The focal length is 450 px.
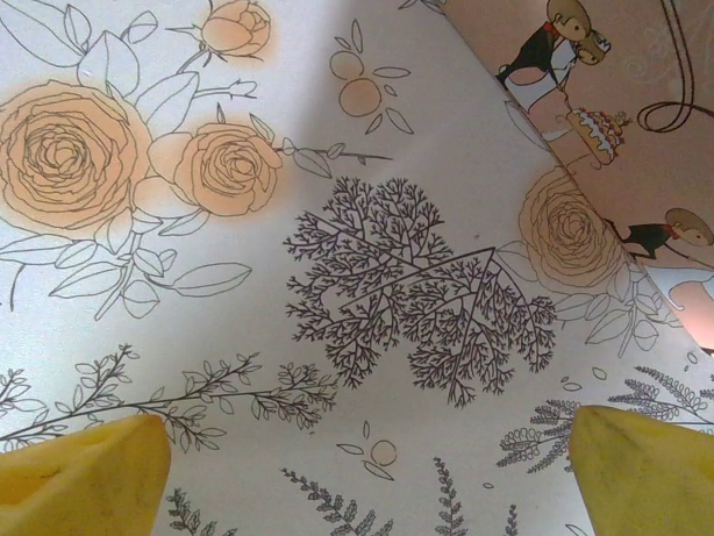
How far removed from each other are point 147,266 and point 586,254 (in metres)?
0.130

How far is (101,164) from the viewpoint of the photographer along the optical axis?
119 millimetres

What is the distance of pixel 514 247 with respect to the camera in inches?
5.43

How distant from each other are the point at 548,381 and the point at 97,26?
0.163 meters

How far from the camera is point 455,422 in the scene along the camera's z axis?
132 mm

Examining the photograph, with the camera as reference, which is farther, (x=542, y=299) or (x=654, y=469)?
(x=542, y=299)

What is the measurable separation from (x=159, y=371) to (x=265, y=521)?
50mm

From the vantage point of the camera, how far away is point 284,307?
12.5 cm

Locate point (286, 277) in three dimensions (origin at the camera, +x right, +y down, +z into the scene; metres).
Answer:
(-0.019, 0.003, 0.126)

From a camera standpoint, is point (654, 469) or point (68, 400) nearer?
point (654, 469)

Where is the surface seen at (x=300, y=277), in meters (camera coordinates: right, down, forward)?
(-0.016, 0.003, 0.127)

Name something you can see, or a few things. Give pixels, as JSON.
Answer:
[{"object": "box", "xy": [647, 58]}]

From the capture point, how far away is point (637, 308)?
0.144 metres

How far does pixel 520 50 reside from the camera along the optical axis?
12.4 centimetres

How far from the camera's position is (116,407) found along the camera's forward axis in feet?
0.383

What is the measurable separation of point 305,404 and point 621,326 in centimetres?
10.2

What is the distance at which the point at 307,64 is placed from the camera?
13.0cm

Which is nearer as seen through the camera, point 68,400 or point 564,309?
point 68,400
